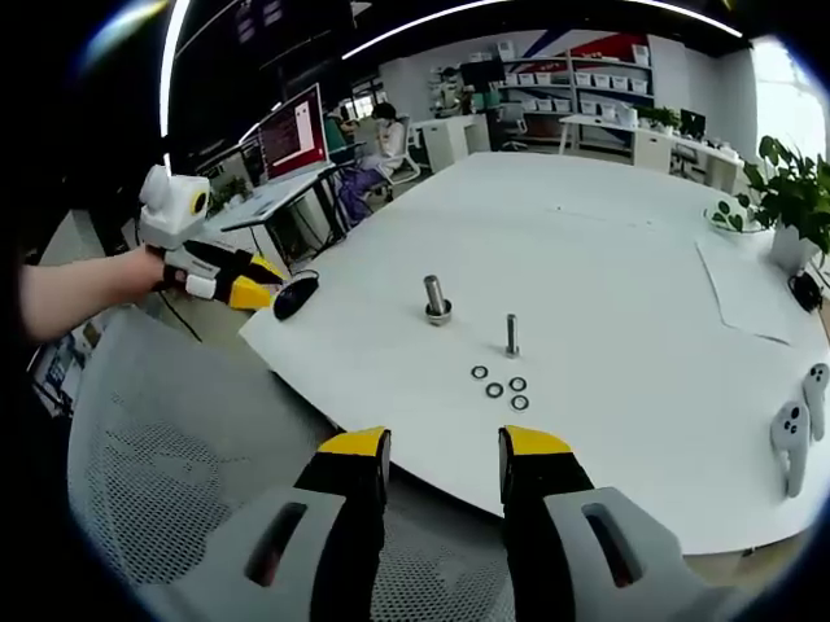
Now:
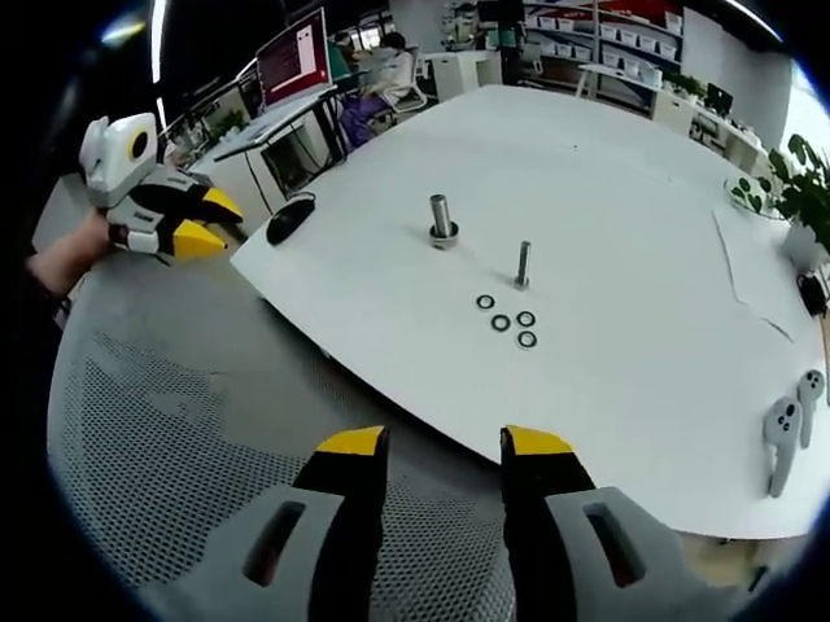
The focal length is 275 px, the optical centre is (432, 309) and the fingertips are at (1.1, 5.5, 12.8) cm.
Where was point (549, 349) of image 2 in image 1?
[541, 408]
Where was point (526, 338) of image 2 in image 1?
[519, 401]
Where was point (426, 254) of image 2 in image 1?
[422, 331]
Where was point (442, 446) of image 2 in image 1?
[442, 503]
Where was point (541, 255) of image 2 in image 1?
[529, 323]
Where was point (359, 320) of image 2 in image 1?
[364, 393]
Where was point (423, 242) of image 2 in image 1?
[420, 320]
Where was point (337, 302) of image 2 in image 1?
[343, 377]
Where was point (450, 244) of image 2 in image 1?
[445, 320]
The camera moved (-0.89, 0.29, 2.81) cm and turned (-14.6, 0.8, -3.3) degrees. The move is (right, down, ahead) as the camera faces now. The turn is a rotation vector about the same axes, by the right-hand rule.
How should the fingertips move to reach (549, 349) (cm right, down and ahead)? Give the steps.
In image 1: (541, 408)
Lens distortion: too large to triangulate
Estimated depth ~ 24.2 cm
Right of the camera ~ 11.0 cm
Down from the camera ~ 3.8 cm
Offset = (right, down, depth) - fingertips = (11.0, 3.8, 24.2) - (1.1, 5.5, 12.8) = (9.9, -1.7, 11.4) cm
If I closed now, would that point be between the fingertips? no
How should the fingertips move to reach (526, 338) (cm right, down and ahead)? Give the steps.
In image 1: (519, 401)
Lens distortion: too large to triangulate
Estimated depth ~ 25.3 cm
Right of the camera ~ 9.1 cm
Down from the camera ~ 2.8 cm
Offset = (right, down, depth) - fingertips = (9.1, 2.8, 25.3) - (1.1, 5.5, 12.8) = (8.0, -2.7, 12.5) cm
If I closed now, would that point be between the fingertips? no
